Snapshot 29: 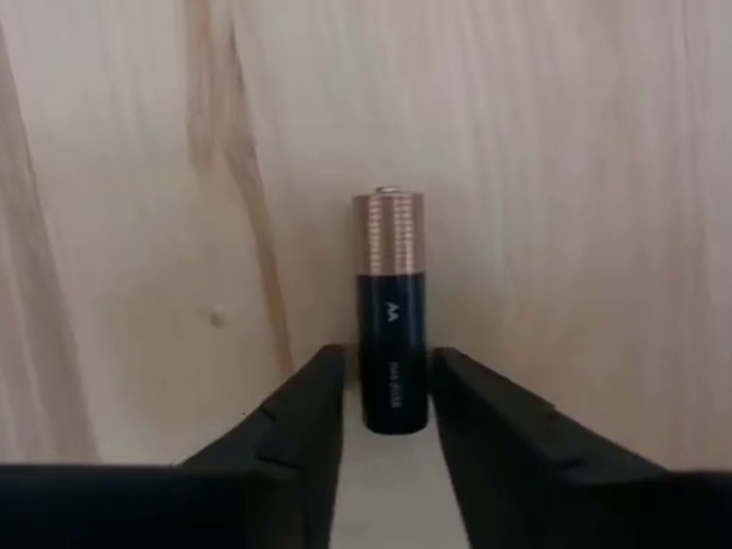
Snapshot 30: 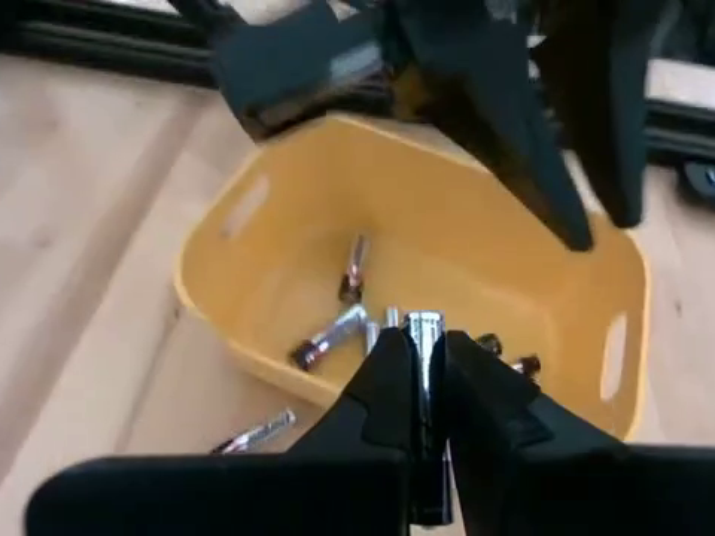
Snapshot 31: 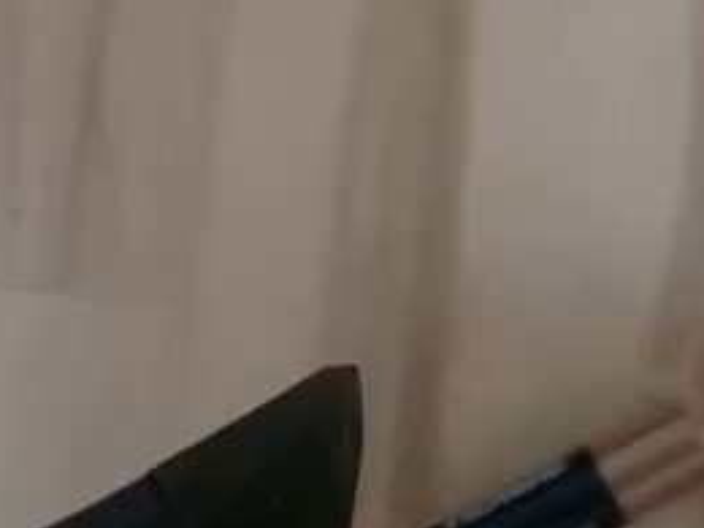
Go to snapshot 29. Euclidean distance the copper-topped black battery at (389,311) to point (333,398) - 2 cm
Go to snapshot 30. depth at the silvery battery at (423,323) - 10 cm
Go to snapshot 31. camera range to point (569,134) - 14 cm
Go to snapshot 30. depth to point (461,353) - 9 cm
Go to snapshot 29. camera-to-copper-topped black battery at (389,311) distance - 9 cm
